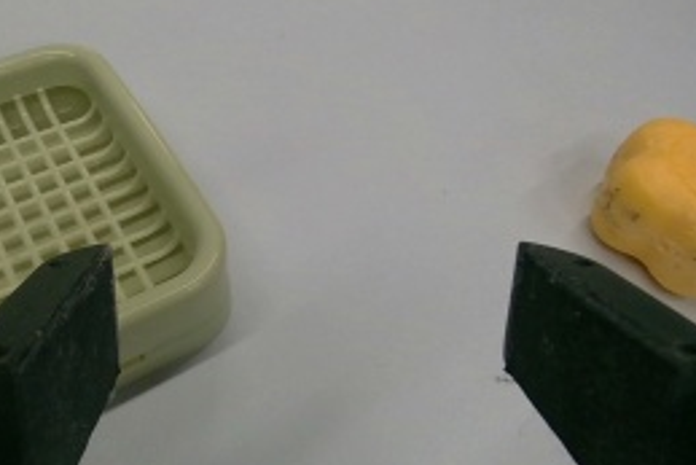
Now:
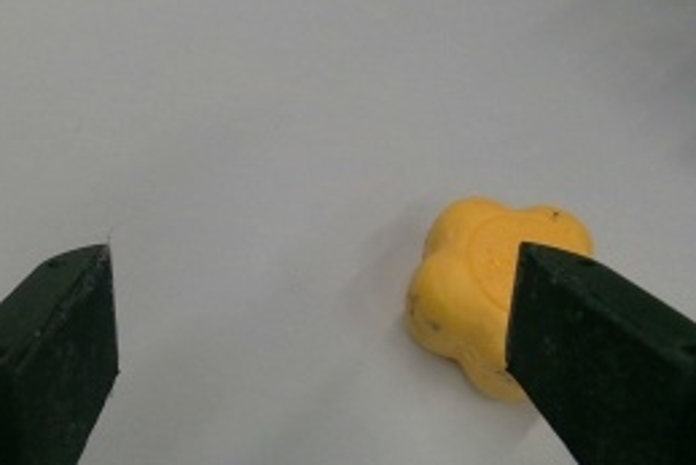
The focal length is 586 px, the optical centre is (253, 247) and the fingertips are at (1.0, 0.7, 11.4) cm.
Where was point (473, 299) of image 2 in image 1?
[676, 191]
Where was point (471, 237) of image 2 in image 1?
[672, 145]
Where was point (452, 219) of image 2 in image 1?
[651, 132]
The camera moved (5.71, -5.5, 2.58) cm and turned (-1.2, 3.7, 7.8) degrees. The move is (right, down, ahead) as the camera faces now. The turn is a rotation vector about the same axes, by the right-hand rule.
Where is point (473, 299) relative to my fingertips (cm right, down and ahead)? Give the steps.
Match in image 1: (676, 191)
Lens distortion: small
With the camera's turn undone = (676, 191) rotated by (1.2, -3.7, -7.8) degrees = (611, 129)
Parallax in y = 129 - 299 = -170 px
Pixels from centre = 129 - 247 = -118 px
Depth = (focal length * move down - pixels from centre * move ahead) / parallax = (586 * (-5.5) - (-118) * 2.58) / (-170) = (-3223 - (-304.44)) / (-170) = -2918.56 / (-170) = 17.2 cm
Right of the camera = (x - centre x) * depth / focal length = (473 - 253) * 17.2 / 586 = 6.5 cm
Down from the camera = (y - centre y) * depth / focal length = (299 - 247) * 17.2 / 586 = 1.5 cm
From the fingertips = (right, down, depth) - fingertips = (6.5, 1.5, 17.2) - (1.0, 0.7, 11.4) = (5.5, 0.8, 5.8) cm
Between the fingers? no
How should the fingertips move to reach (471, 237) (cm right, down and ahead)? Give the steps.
Match in image 1: (672, 145)
Lens distortion: small
With the camera's turn undone = (672, 145) rotated by (1.2, -3.7, -7.8) degrees = (602, 85)
Parallax in y = 85 - 237 = -152 px
Pixels from centre = 85 - 247 = -162 px
Depth = (focal length * move down - pixels from centre * move ahead) / parallax = (586 * (-5.5) - (-162) * 2.58) / (-152) = (-3223 - (-417.96)) / (-152) = -2805.04 / (-152) = 18.5 cm
Right of the camera = (x - centre x) * depth / focal length = (471 - 253) * 18.5 / 586 = 6.9 cm
Down from the camera = (y - centre y) * depth / focal length = (237 - 247) * 18.5 / 586 = -0.3 cm
From the fingertips = (right, down, depth) - fingertips = (6.9, -0.3, 18.5) - (1.0, 0.7, 11.4) = (5.9, -1.0, 7.1) cm
Between the fingers? no
